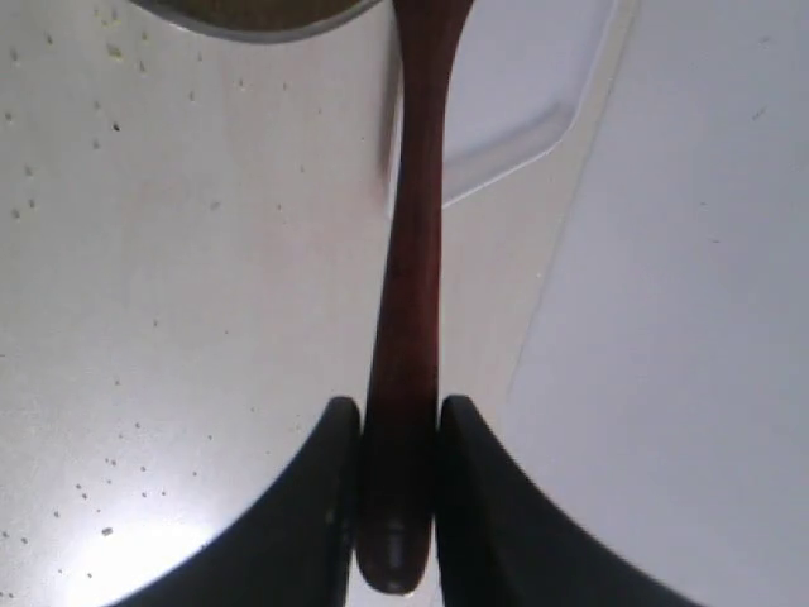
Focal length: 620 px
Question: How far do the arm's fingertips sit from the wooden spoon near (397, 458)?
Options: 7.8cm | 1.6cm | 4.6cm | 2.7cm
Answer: 1.6cm

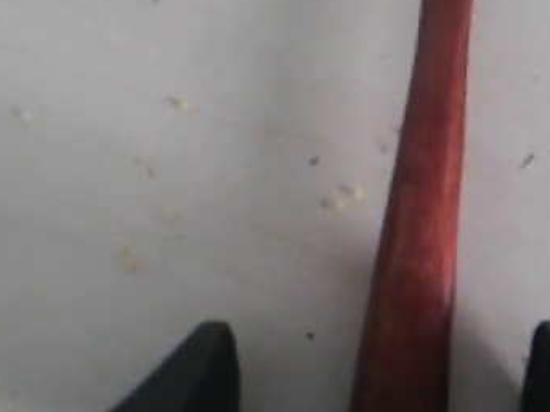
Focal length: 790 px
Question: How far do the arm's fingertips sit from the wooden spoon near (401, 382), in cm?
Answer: 0.5cm

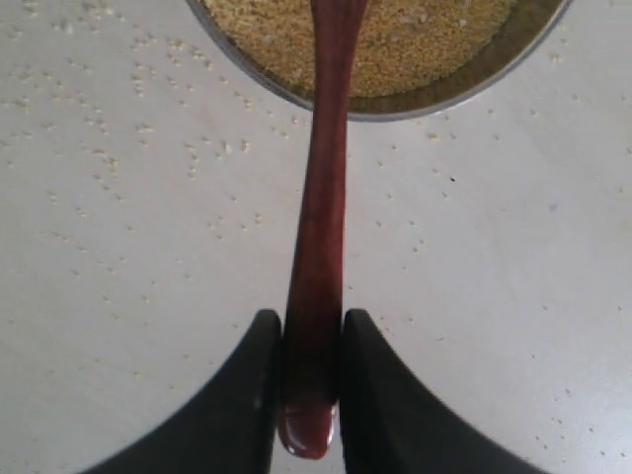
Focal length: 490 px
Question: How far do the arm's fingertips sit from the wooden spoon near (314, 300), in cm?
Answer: 1.9cm

